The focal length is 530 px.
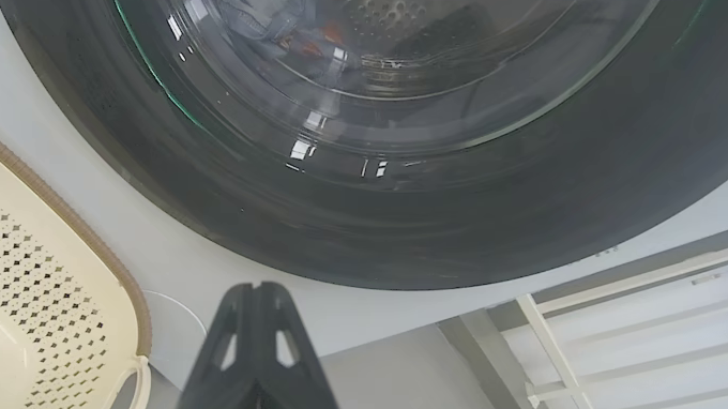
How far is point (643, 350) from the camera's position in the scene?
131.7 cm

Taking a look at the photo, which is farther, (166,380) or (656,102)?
(166,380)

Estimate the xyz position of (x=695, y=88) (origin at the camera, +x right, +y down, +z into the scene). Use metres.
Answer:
(0.177, -0.063, 0.313)

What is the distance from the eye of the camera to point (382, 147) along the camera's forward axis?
0.38 metres

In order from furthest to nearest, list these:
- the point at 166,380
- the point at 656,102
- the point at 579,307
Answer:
1. the point at 579,307
2. the point at 166,380
3. the point at 656,102

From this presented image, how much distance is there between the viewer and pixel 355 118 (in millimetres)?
388

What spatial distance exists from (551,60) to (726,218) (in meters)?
0.16

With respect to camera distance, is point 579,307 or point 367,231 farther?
point 579,307

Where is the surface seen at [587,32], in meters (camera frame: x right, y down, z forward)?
(0.128, -0.100, 0.331)

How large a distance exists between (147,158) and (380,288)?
0.19 m

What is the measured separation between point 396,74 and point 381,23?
3.7cm

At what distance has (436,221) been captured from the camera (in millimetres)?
374

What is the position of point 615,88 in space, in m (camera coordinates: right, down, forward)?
(0.142, -0.067, 0.327)

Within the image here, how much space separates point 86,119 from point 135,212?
0.11 m

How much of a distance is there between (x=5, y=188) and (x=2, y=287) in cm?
10.7

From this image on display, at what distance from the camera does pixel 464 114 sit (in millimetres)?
369

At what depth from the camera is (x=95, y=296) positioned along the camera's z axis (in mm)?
428

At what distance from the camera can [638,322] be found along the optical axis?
4.167ft

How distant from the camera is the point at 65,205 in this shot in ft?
1.29

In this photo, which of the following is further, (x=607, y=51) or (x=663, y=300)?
(x=663, y=300)

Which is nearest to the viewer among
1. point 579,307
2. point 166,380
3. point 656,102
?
point 656,102

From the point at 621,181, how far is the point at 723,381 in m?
1.33

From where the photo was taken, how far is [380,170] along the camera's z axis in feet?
1.24
